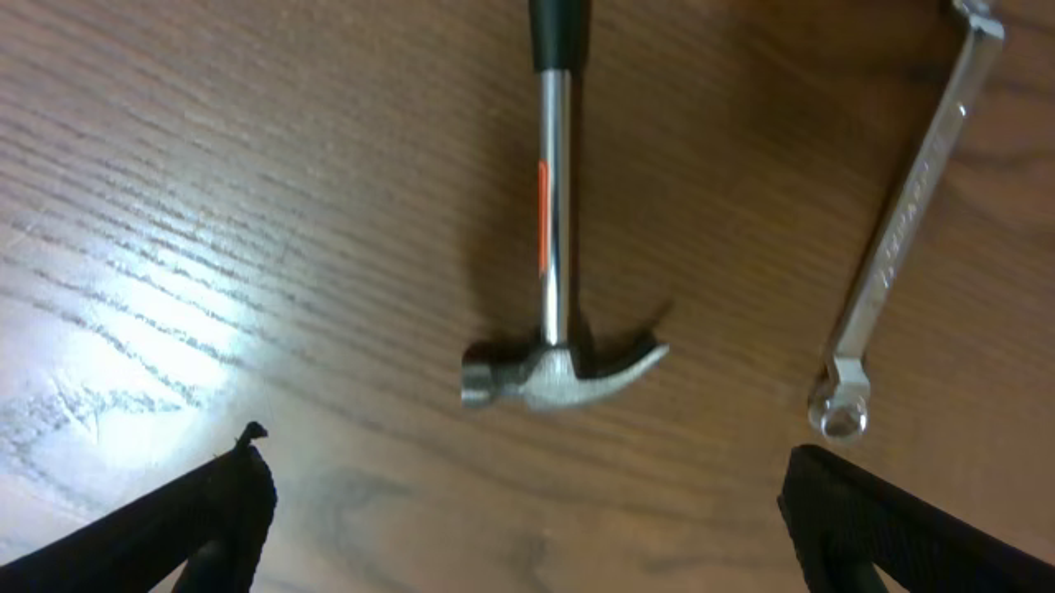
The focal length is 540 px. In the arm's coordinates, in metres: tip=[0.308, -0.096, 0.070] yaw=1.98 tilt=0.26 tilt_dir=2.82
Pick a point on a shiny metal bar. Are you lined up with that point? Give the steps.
Shiny metal bar: pixel (554, 163)
Going straight down, the gripper lands at: (479, 341)
Gap right in the image ≈ 0.022 m
Gap up in the image ≈ 0.057 m
Image right, in the arm's axes = (cos(yaw), sin(yaw)) = (cos(1.98), sin(1.98)) = (-0.398, 0.917)
Image up, in the arm's axes = (-sin(yaw), cos(yaw)) = (-0.917, -0.398)
Move = gap right × image right + gap up × image up = 0.022 × (-0.398, 0.917) + 0.057 × (-0.917, -0.398) = (-0.061, -0.003) m
New position = tip + move = (0.308, -0.096) + (-0.061, -0.003) = (0.247, -0.099) m
Distance to move = √((-0.061)² + (-0.003)²) = 0.061 m
Lined up (within 0.02 m)? 0.061 ≥ 0.02, so no
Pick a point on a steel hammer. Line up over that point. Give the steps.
Steel hammer: pixel (554, 376)
Going straight down, the gripper lands at: (479, 341)
Gap right in the image ≈ 0.022 m
Gap up in the image ≈ -0.007 m
Image right, in the arm's axes = (cos(yaw), sin(yaw)) = (cos(1.98), sin(1.98)) = (-0.398, 0.917)
Image up, in the arm's axes = (-sin(yaw), cos(yaw)) = (-0.917, -0.398)
Move = gap right × image right + gap up × image up = 0.022 × (-0.398, 0.917) + (-0.007) × (-0.917, -0.398) = (-0.002, 0.023) m
New position = tip + move = (0.308, -0.096) + (-0.002, 0.023) = (0.306, -0.073) m
Distance to move = √((-0.002)² + 0.023²) = 0.023 m
Already lined up (within 0.02 m)? 0.023 ≥ 0.02, so no
